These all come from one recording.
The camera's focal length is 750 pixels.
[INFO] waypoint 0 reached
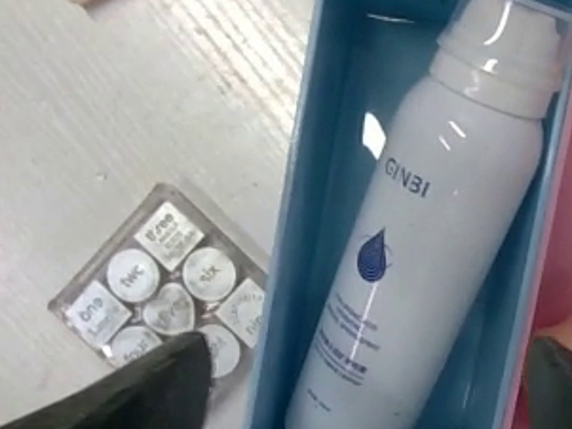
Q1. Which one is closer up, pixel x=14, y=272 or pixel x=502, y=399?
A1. pixel x=502, y=399

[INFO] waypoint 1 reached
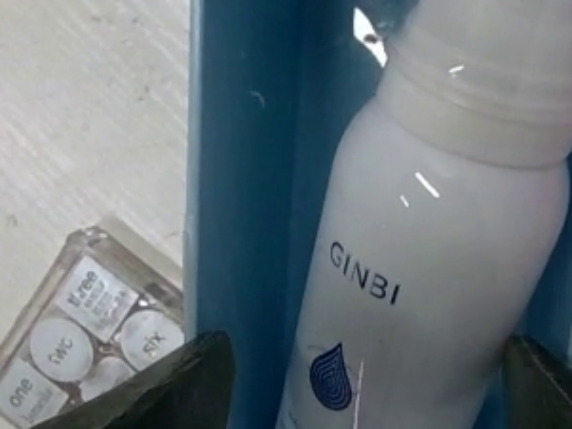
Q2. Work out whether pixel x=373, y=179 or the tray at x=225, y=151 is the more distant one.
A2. tray at x=225, y=151

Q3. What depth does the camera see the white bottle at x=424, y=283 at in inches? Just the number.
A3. 4.9

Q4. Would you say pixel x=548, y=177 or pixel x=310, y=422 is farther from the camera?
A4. pixel x=310, y=422

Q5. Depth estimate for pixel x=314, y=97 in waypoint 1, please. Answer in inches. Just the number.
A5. 7.5

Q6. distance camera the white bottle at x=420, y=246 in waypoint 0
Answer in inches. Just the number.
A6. 8.2

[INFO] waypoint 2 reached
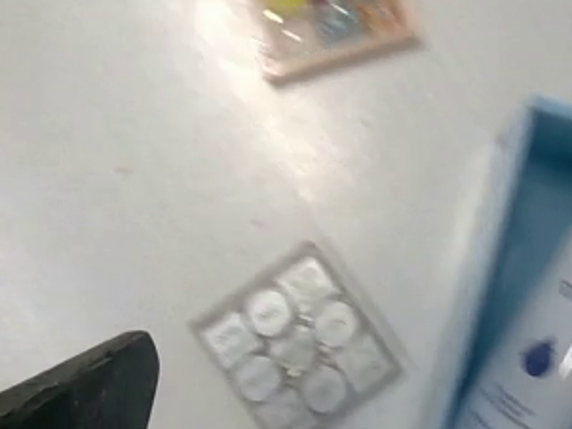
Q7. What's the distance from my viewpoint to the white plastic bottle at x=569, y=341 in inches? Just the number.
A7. 9.8

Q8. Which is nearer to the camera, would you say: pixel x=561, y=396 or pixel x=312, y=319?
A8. pixel x=561, y=396

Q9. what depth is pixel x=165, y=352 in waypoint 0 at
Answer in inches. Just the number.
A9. 5.3

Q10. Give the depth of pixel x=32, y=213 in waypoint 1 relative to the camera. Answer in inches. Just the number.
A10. 9.1

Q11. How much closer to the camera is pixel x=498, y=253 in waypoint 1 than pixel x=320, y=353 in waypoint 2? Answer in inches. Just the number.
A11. 8.3

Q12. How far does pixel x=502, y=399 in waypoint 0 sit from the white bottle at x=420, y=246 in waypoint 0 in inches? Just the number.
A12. 1.9

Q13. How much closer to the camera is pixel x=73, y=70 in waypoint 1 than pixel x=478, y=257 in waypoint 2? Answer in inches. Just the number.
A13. 4.2

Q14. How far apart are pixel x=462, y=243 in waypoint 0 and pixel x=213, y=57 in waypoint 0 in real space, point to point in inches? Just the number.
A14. 5.2

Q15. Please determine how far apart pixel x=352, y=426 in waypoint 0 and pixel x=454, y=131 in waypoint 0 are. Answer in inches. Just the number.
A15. 3.8

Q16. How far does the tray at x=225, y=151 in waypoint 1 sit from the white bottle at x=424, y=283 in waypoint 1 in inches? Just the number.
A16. 2.0

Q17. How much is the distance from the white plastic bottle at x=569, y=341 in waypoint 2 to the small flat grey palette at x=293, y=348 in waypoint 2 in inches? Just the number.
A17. 5.0

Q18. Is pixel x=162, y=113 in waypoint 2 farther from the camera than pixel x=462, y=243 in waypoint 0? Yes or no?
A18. yes

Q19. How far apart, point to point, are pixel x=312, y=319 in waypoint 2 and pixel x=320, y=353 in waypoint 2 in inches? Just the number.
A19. 0.6

